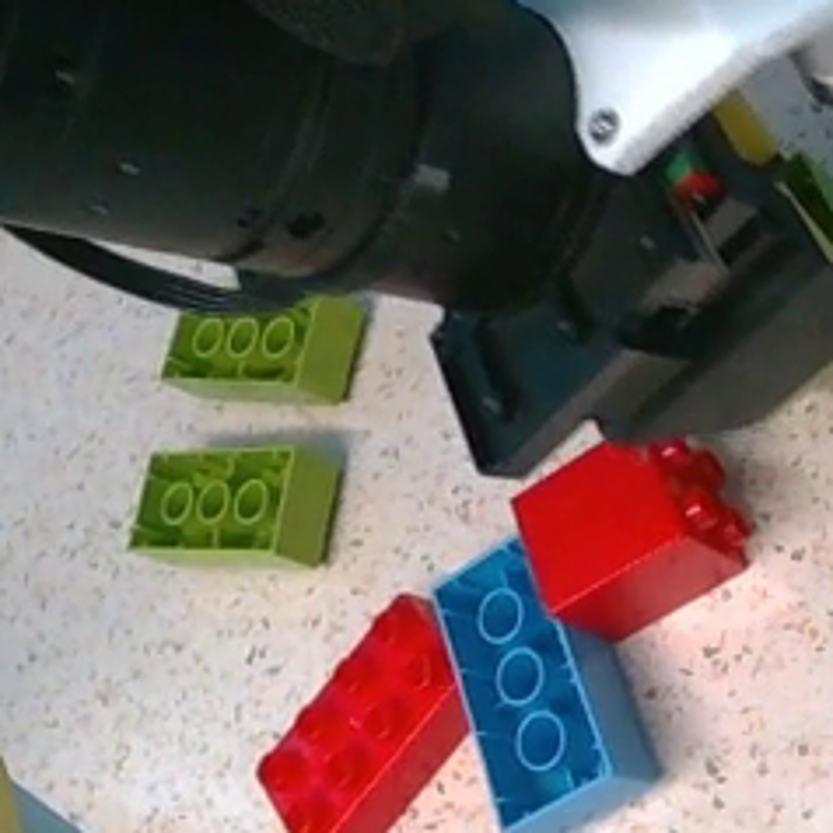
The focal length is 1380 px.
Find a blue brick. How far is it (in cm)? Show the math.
Location: (554, 715)
Opposite edges: (488, 553), (589, 822)
Span in pixels = sqrt((589 - 488)^2 + (822 - 553)^2) = 287 px
Actual span ≈ 6.7 cm
Distance = focal length * actual span / span in pixels = 1380 * 6.7 / 287 = 32.2 cm
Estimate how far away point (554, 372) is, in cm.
24.2
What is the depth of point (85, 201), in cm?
18.9
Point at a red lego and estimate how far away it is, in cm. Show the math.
Location: (365, 747)
Opposite edges: (321, 694), (430, 781)
Span in pixels = sqrt((430 - 321)^2 + (781 - 694)^2) = 139 px
Actual span ≈ 3.5 cm
Distance = focal length * actual span / span in pixels = 1380 * 3.5 / 139 = 34.7 cm
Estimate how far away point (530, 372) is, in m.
0.247
